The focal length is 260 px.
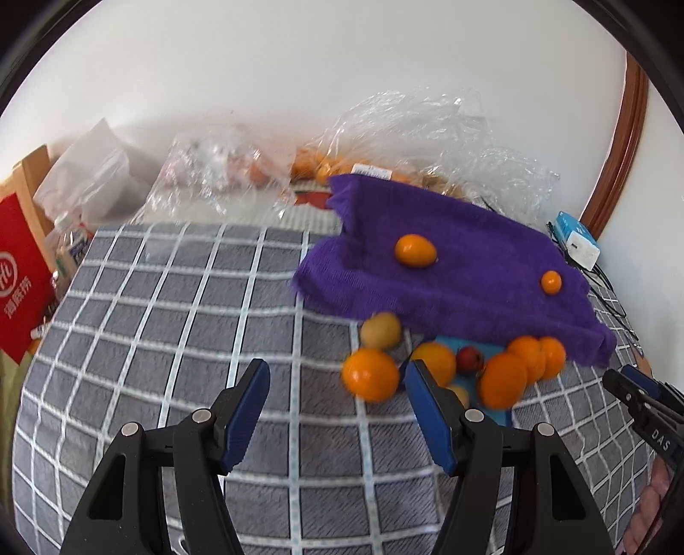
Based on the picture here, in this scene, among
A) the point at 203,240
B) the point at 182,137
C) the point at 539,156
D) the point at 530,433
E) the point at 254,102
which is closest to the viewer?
the point at 530,433

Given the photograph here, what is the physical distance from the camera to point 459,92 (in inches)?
12.48

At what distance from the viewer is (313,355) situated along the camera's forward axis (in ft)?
0.564

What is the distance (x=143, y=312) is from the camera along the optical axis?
16.9 cm

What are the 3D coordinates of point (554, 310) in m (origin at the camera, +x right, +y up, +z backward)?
(0.265, -0.017, -0.241)

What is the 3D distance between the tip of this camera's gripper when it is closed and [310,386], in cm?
3.7

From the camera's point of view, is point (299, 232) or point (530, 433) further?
point (299, 232)

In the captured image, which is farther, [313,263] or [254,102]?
[254,102]

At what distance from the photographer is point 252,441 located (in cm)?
12.6

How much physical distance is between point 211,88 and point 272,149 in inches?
8.46

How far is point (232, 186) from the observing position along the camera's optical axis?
25.8 cm

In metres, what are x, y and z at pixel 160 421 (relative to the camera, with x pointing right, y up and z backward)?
(-0.108, -0.077, -0.120)

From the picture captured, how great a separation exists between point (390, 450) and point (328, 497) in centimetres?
4.6

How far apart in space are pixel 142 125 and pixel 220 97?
0.184 metres

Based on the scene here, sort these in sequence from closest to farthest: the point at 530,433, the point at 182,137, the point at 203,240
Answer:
the point at 530,433
the point at 203,240
the point at 182,137

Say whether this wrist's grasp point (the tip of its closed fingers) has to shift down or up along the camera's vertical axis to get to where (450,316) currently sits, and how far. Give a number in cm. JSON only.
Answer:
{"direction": "up", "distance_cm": 1.9}

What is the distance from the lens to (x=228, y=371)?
15.4 cm

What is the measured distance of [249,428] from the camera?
0.082 meters

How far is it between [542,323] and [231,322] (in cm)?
25.7

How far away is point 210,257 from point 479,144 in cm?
44.5

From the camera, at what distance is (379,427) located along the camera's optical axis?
14.4 centimetres

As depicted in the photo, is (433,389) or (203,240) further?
(203,240)

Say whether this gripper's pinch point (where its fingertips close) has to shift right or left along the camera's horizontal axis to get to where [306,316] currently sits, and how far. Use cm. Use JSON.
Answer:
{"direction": "left", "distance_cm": 2.3}

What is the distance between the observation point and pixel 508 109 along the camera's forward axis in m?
0.321

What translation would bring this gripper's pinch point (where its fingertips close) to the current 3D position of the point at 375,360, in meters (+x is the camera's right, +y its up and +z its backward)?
(0.022, -0.003, -0.019)

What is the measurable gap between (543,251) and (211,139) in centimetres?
50.0

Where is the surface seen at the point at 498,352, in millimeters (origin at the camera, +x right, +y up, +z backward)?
(139, -49, -195)
